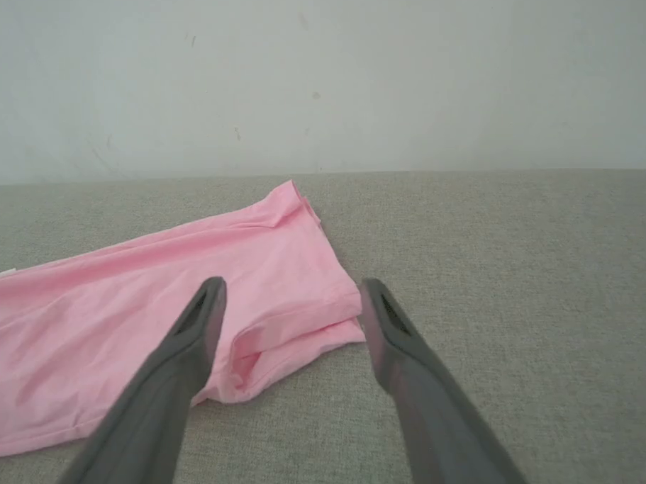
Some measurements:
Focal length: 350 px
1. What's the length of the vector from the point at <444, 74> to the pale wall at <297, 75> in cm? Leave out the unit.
18.0
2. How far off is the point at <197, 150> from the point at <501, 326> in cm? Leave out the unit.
48.6
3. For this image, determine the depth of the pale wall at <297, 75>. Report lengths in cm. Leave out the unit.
44.9
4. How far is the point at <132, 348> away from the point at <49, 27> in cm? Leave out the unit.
49.4
